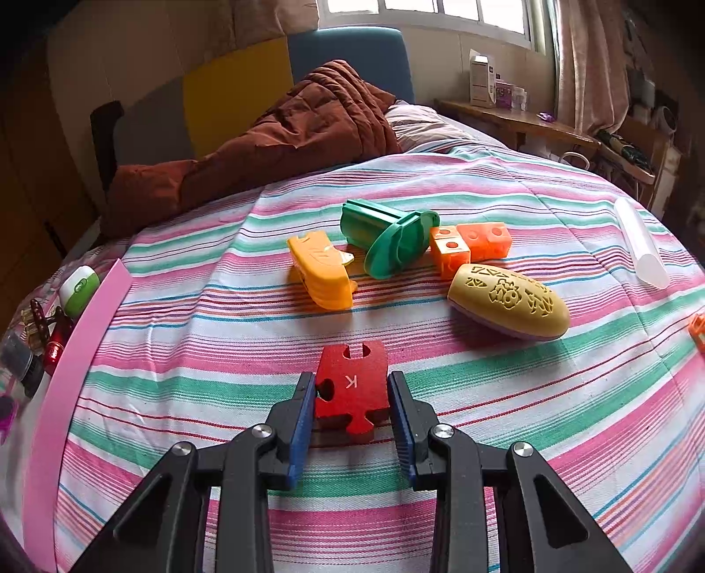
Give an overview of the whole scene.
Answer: A two-fingered gripper reaches over a bed covered in striped fabric, with a red puzzle-shaped piece between its jaws. Several small colourful plastic objects lie further back on the bed. Behind them are a bunched-up brown quilted cover, a multicoloured headboard and a bright window.
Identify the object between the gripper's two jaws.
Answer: It is a red puzzle-shaped piece marked with the letter K.
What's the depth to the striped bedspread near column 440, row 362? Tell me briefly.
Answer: Roughly 13.2 cm.
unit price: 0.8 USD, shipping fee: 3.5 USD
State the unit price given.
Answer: 0.8 USD
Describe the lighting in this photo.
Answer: Daylight from a window, with dim corners
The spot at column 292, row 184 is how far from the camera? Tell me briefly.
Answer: Depth: 29.6 cm.
